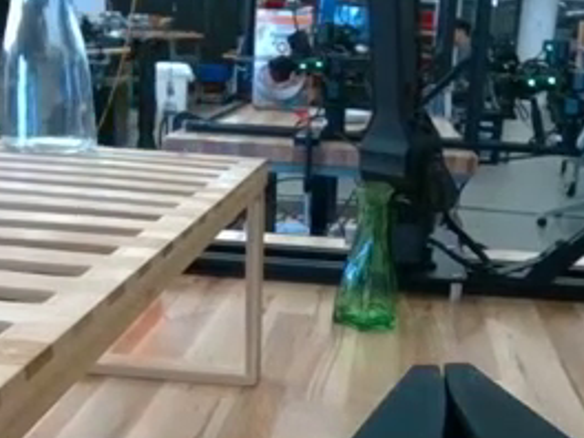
At what distance from the camera does the spot at pixel [246, 379] appear? Roughly is fine.
About 54 cm.
Depth-wise, how much farther is the spot at pixel [377, 164] than the spot at pixel [45, 158]? Roughly is fine.
About 23 cm.
Which is nearest the camera out of the spot at pixel [178, 248] and the spot at pixel [571, 195]?
The spot at pixel [178, 248].
Quick one: the spot at pixel [534, 14] nearer the lens than the spot at pixel [574, 297]? Reply YES or NO.
NO.
Please determine how far apart the spot at pixel [534, 14] and the spot at pixel [246, 379] are. Roughly is fine.
About 441 cm.
Distance of the spot at pixel [571, 195] relative to the spot at pixel [377, 164]? Roughly is fine.
About 404 cm.
Measure how far the spot at pixel [178, 248] and the spot at pixel [574, 297] are from each other. Roughly is fine.
About 55 cm.
